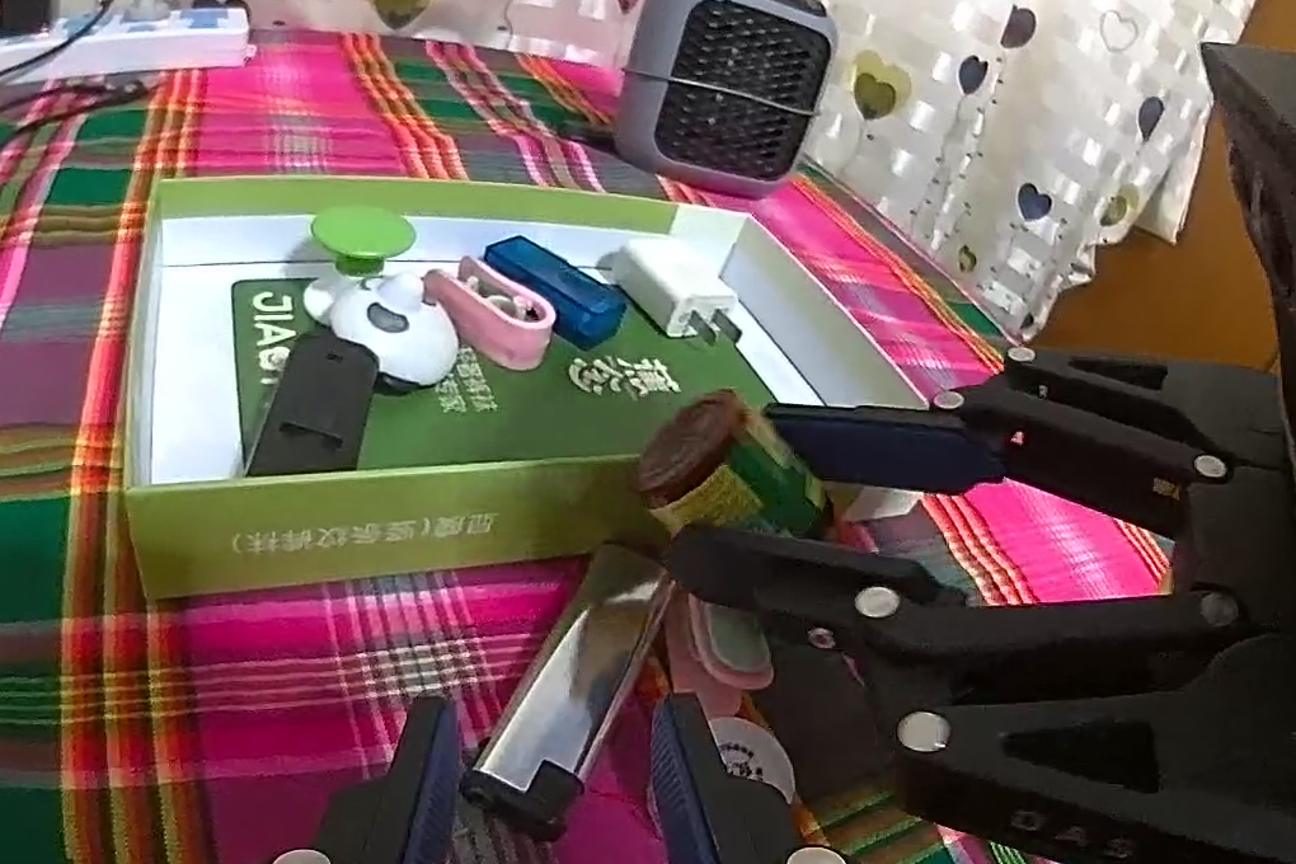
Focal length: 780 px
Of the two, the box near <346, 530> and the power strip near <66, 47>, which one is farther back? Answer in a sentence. Comparing the power strip near <66, 47> and the box near <346, 530>, the more distant object is the power strip.
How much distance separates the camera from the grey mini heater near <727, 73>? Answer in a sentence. From the viewpoint of this photo, the grey mini heater near <727, 73> is 36.3 cm away.
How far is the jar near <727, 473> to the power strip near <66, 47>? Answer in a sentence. The jar near <727, 473> and the power strip near <66, 47> sit about 47.0 cm from each other.
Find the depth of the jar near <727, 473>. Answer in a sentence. Seen from the camera, the jar near <727, 473> lies at a depth of 15.3 cm.
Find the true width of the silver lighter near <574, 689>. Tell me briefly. Measured across, the silver lighter near <574, 689> comes to 2.2 cm.
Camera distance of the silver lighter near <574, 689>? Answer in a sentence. The z-distance from the camera to the silver lighter near <574, 689> is 16.5 cm.
